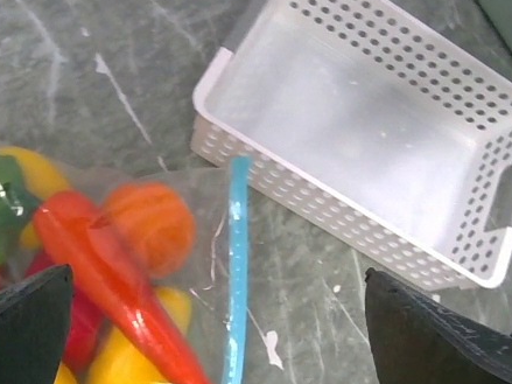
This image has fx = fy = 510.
Q1. Which is the shorter reach from the fingertips, the white perforated basket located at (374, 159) or the food?
A: the white perforated basket
B: the food
A1. B

Q2. Is the zipper still farther away than 8 inches along the line the tool tip is pointing?
A: No
B: Yes
A2. A

Q3. How big is the sideways gap from the hand to the zipper, and which way?
A3. right by 0.1 inches

